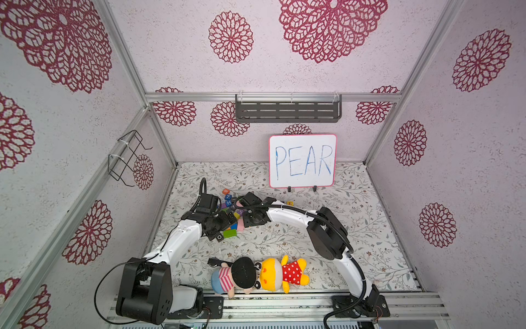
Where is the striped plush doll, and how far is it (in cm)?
(241, 275), 74.3 cm
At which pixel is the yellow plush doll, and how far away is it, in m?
(274, 275), 0.762 m
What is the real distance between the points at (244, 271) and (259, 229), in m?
0.249
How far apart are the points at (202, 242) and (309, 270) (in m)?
0.481
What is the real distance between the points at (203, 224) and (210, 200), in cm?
10.4
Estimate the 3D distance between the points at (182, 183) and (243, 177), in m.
0.344
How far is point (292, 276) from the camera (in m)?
0.770
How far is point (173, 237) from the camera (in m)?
0.526
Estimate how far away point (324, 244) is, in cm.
55.4
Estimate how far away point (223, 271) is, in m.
0.778
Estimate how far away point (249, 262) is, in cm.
81.7
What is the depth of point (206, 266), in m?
0.854
